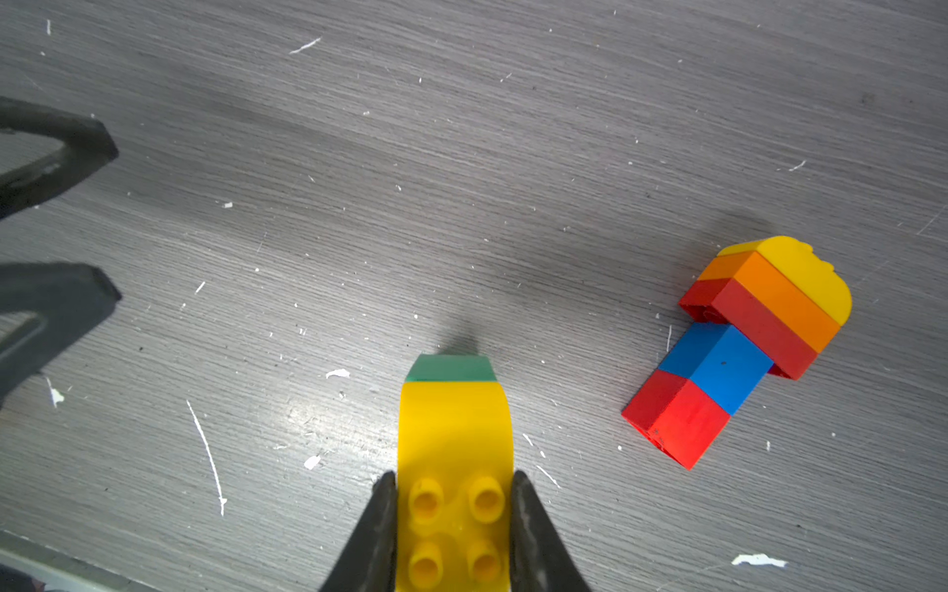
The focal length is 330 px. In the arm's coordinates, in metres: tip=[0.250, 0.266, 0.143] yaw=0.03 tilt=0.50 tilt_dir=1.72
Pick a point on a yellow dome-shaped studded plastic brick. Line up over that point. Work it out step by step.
Yellow dome-shaped studded plastic brick: pixel (811, 274)
Going straight down, the gripper lands at: (460, 487)
Error right in the image ~ 0.187 m
Error up in the image ~ 0.067 m
Image right, in the arm's axes = (cos(yaw), sin(yaw)) = (cos(0.03), sin(0.03)) = (1.000, 0.030)
Image up, in the arm's axes = (-sin(yaw), cos(yaw)) = (-0.030, 1.000)
Move = error right * image right + error up * image up = 0.187 * (1.000, 0.030) + 0.067 * (-0.030, 1.000) = (0.185, 0.073) m
Target = tip + move = (0.250, 0.266) + (0.185, 0.073) = (0.435, 0.339) m
Length of the move = sqrt(0.185**2 + 0.073**2) = 0.199 m
Lined up to begin with (within 0.02 m)? 0.199 >= 0.02, so no
